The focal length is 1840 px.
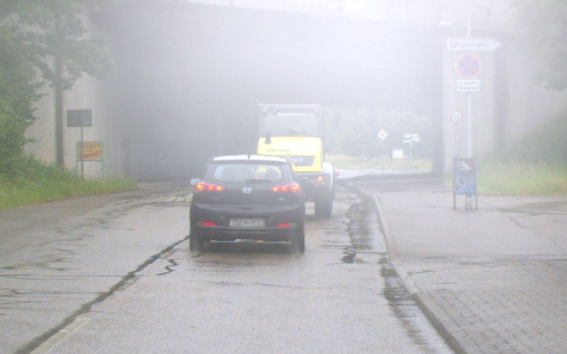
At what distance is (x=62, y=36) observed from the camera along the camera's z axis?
61.3 meters

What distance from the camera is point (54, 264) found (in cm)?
2290

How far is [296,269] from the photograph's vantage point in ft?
74.9

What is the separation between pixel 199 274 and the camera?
21.5 meters

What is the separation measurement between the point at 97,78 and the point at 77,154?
3111mm

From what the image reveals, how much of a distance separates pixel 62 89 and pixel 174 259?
3338 cm

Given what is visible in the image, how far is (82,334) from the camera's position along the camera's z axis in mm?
14589

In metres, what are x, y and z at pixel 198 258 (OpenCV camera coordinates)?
(-1.14, 1.09, 24.72)

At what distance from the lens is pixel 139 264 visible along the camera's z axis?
23099 mm

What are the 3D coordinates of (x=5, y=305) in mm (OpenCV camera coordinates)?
(-2580, 1191, 17088)

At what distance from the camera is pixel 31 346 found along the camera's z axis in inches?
540

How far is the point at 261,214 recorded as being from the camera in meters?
26.5

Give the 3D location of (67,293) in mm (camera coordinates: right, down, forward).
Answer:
(-2161, 1154, 18455)

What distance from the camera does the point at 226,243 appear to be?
26.6 m
